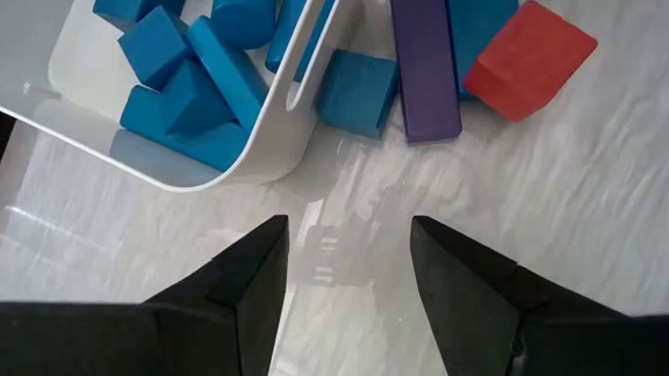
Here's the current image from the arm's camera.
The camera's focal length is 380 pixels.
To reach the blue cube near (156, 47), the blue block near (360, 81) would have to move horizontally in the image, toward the left.
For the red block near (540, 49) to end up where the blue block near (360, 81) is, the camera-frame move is 61 mm to the left, 5 mm down and 29 mm forward.
